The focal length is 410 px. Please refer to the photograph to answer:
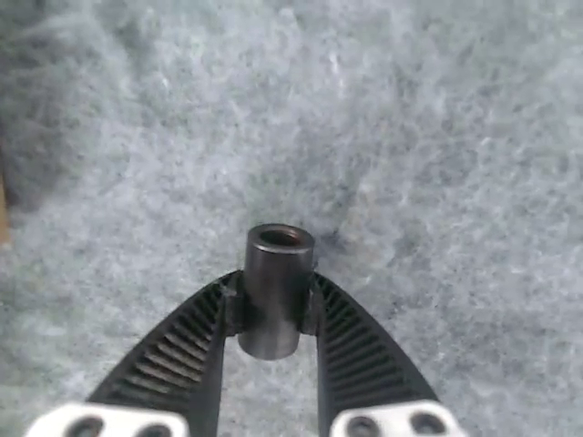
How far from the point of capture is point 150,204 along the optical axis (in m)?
0.126

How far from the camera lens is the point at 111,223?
0.419 ft

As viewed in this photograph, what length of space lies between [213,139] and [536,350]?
0.125 m

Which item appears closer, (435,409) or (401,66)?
(435,409)

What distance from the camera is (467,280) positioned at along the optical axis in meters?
0.131

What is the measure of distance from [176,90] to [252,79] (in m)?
0.022

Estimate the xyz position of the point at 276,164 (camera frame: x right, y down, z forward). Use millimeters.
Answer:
(-7, -16, 123)

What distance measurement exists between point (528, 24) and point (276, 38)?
0.069m

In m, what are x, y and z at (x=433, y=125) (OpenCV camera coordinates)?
(0.038, -0.027, 0.119)

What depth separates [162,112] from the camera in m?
0.119

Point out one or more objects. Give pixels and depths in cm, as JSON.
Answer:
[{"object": "dark gripped sleeve", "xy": [278, 250], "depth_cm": 10.7}]

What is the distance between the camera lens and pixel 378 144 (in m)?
0.121

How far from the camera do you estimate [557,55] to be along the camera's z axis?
0.114 metres

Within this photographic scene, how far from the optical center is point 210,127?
12.0 cm

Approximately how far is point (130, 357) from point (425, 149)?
0.094 m

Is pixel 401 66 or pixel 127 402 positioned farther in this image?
pixel 401 66

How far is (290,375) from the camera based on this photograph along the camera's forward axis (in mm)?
140

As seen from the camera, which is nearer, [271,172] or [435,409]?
[435,409]
